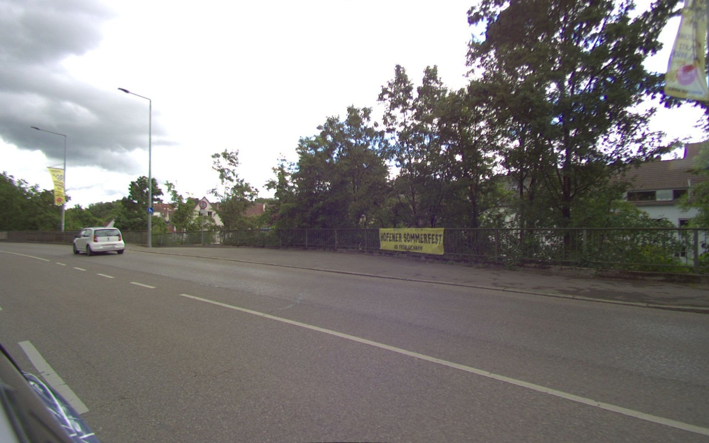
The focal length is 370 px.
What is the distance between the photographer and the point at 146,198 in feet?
140

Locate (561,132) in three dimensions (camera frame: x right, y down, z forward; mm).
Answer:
(5493, -2211, 9521)

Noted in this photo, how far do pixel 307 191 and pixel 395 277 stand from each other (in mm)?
12210

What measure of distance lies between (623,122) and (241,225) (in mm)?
23811

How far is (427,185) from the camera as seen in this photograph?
20.9m

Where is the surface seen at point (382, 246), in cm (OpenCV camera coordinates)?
(177, 132, 1948)

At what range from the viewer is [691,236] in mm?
8190

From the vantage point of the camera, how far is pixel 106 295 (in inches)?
325

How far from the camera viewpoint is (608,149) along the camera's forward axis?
428 inches

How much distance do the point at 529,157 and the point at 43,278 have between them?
15.1 metres

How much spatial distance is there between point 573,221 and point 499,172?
6680 mm

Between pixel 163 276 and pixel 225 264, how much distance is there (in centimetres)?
332

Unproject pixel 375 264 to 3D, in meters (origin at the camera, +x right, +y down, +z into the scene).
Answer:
(0.98, 1.56, 13.44)

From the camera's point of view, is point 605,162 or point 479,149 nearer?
point 605,162

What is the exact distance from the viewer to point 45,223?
47279mm

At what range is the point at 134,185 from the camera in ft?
135

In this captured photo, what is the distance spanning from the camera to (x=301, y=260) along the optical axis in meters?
15.3

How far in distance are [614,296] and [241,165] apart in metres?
31.2

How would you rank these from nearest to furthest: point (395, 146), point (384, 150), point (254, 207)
1. point (395, 146)
2. point (384, 150)
3. point (254, 207)

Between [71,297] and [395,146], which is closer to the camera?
[71,297]

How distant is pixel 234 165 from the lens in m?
33.1

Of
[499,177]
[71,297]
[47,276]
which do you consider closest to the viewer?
[71,297]

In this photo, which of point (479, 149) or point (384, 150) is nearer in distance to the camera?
point (479, 149)
